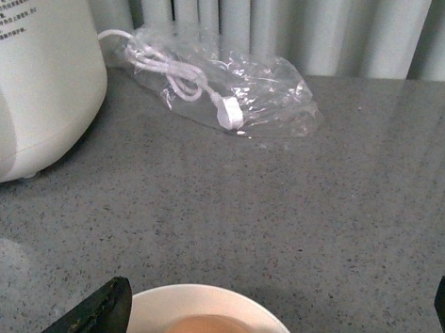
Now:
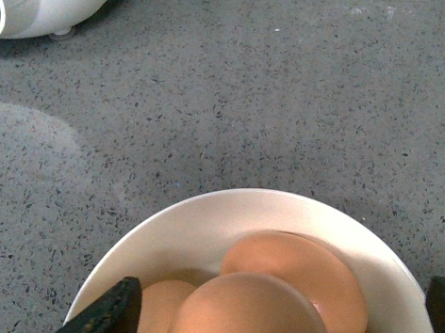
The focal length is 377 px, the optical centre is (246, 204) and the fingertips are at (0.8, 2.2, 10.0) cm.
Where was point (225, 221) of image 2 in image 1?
[163, 311]
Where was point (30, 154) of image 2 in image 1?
[0, 276]
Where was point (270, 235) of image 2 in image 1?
[196, 318]
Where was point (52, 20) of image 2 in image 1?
[23, 168]
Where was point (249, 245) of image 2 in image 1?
[180, 326]
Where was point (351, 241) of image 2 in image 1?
[254, 317]
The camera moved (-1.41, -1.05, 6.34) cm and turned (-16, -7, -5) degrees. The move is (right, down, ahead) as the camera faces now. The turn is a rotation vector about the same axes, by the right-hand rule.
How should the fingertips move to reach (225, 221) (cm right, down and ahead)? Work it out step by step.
Match in image 1: (163, 311)
Lens distortion: small
With the camera's turn undone = (163, 311) rotated by (16, 7, 5) degrees = (209, 197)
Parallax in y = 197 - 221 = -24 px
Pixels from centre = 197 - 204 = -7 px
Depth = (focal length * move down - pixels from centre * move ahead) / parallax = (377 * (-1.05) - (-7) * 6.34) / (-24) = (-395.85 - (-44.38)) / (-24) = -351.47 / (-24) = 14.6 cm
Right of the camera = (x - centre x) * depth / focal length = (225 - 246) * 14.6 / 377 = -0.8 cm
Down from the camera = (y - centre y) * depth / focal length = (221 - 204) * 14.6 / 377 = 0.7 cm
Offset = (right, down, depth) - fingertips = (-0.8, 0.7, 14.6) - (0.8, 2.2, 10.0) = (-1.6, -1.5, 4.6) cm
Is that point where the fingertips would close? no
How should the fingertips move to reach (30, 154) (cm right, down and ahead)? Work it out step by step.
Match in image 1: (0, 276)
Lens distortion: small
With the camera's turn undone = (0, 276) rotated by (16, 7, 5) degrees = (62, 150)
Parallax in x = 62 - 30 = 32 px
Pixels from centre = 62 - 246 = -184 px
Depth = (focal length * move right - pixels from centre * move ahead) / parallax = (377 * (-1.41) - (-184) * 6.34) / 32 = (-531.57 - (-1166.56)) / 32 = 634.99 / 32 = 19.8 cm
Right of the camera = (x - centre x) * depth / focal length = (30 - 246) * 19.8 / 377 = -11.3 cm
Down from the camera = (y - centre y) * depth / focal length = (154 - 204) * 19.8 / 377 = -2.6 cm
Offset = (right, down, depth) - fingertips = (-11.3, -2.6, 19.8) - (0.8, 2.2, 10.0) = (-12.1, -4.8, 9.8) cm
Is that point where the fingertips would close? no
